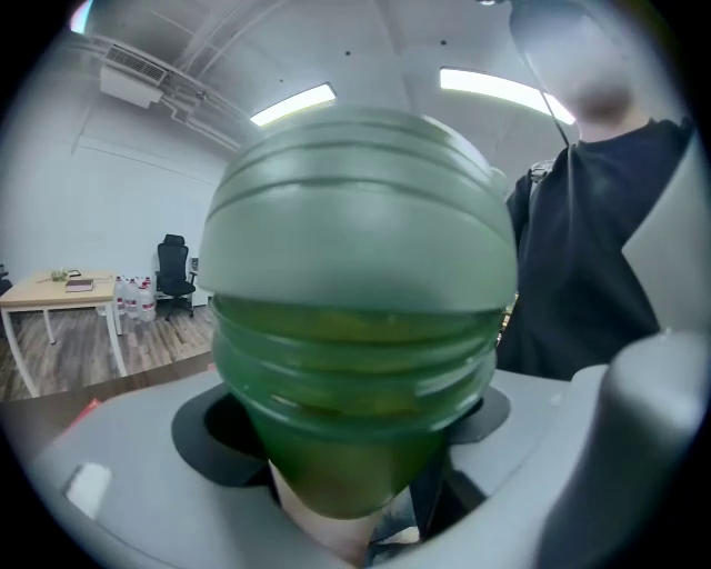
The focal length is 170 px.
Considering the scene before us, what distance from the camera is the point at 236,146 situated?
6.472 feet
